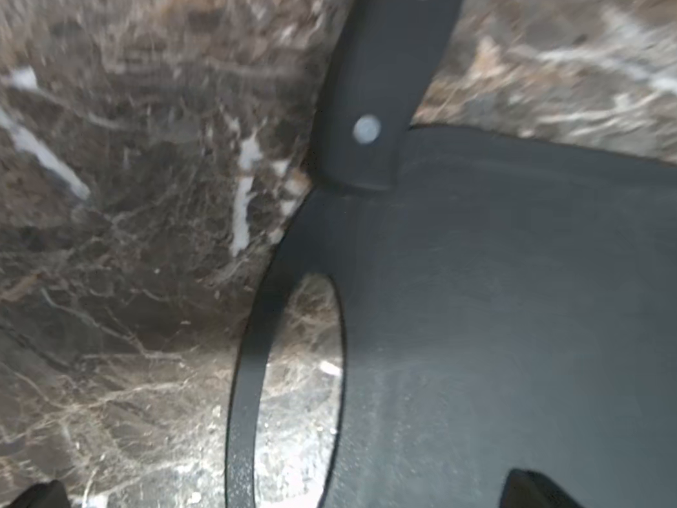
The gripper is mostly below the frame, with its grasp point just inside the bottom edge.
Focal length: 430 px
**Question:** What's the sideways correction so the jaws line up with the board at (604,315)?
Options: left by 13 centimetres | right by 13 centimetres
**Answer:** right by 13 centimetres

**Question:** Would moving the gripper 10 centimetres in its pointing direction leave it still before the board at (604,315)?
Options: Yes | No
**Answer:** No

